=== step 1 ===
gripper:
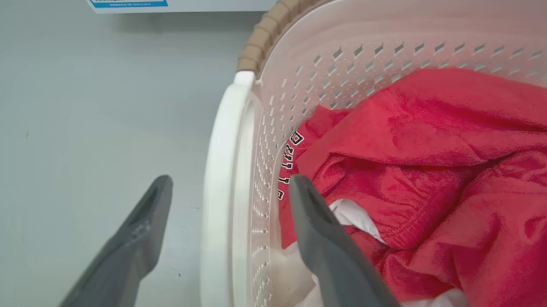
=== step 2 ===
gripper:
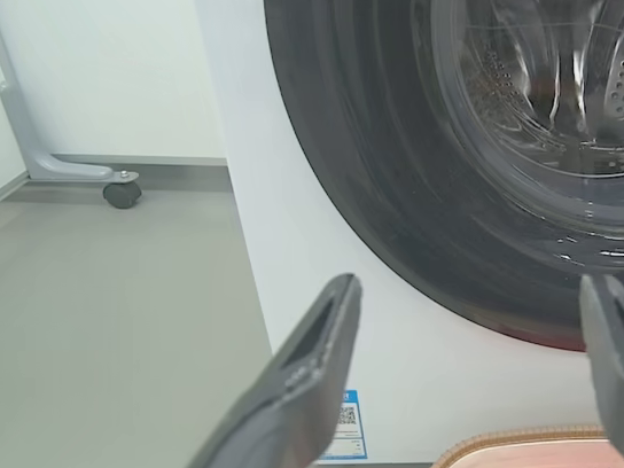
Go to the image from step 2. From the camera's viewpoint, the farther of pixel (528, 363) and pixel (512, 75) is pixel (528, 363).
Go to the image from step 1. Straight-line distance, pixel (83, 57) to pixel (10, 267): 219 mm.
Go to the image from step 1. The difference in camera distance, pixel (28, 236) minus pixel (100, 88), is -43 mm.
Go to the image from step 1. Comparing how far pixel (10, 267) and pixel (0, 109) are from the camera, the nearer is pixel (10, 267).
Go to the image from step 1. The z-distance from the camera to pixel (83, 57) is 294 mm.
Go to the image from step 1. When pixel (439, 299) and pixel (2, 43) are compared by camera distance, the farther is pixel (2, 43).
